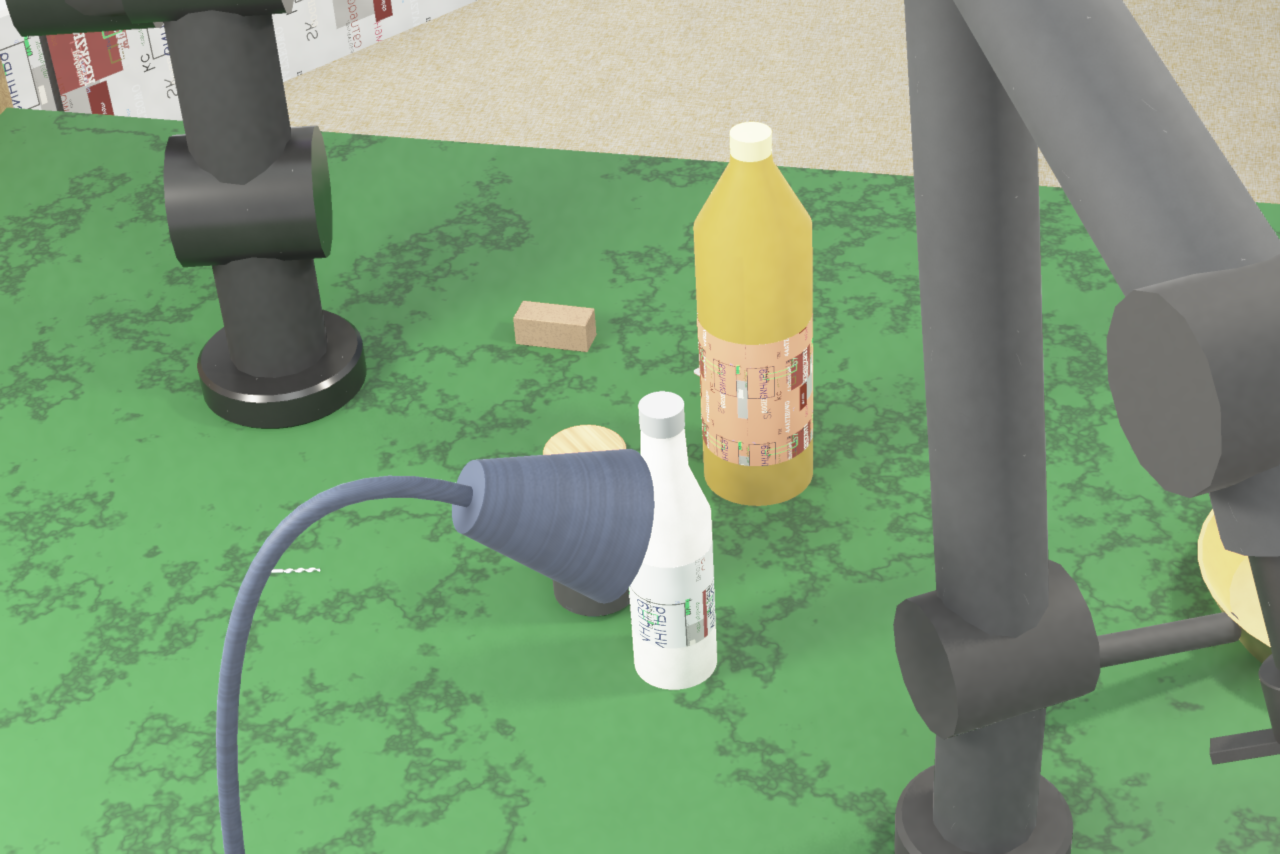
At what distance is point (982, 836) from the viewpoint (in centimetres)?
132.1

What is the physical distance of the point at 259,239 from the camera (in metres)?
1.696

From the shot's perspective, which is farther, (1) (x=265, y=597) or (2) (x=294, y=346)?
(2) (x=294, y=346)

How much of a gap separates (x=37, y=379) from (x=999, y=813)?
98.2cm

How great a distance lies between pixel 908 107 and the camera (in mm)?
3843

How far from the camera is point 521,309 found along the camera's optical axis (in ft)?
6.120

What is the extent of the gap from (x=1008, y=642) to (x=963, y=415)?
14.9 cm

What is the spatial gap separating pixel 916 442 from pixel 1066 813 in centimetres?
44.6

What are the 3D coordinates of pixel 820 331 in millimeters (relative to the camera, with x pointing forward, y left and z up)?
(1865, -159, 84)

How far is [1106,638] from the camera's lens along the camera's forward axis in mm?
1440

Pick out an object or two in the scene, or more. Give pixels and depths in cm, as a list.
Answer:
- box (555, 326): 185.0 cm

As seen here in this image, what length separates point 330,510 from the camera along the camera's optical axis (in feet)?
3.602

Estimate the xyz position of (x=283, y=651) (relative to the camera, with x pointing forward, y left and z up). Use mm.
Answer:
(1567, 264, -166)

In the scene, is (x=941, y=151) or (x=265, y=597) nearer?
(x=941, y=151)

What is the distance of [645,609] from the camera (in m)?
1.476

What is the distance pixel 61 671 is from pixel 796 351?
0.597 m

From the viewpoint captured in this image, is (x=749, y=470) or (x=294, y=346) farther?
(x=294, y=346)

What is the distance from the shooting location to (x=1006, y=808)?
1307 mm
